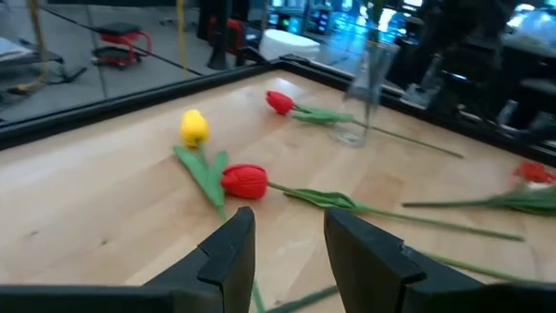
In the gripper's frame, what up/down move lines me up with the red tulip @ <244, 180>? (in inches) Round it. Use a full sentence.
In the gripper frame, the vertical correction needed to align with the red tulip @ <244, 180> is 2 inches down.
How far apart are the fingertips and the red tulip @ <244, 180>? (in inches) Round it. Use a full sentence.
Measured from the fingertips, the red tulip @ <244, 180> is 7 inches away.
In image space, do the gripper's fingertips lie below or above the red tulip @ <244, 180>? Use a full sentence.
In the 2D image, the gripper's fingertips are below the red tulip @ <244, 180>.
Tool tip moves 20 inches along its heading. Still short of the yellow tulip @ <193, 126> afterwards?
no
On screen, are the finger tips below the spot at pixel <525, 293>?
No.
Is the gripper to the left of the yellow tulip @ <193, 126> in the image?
no
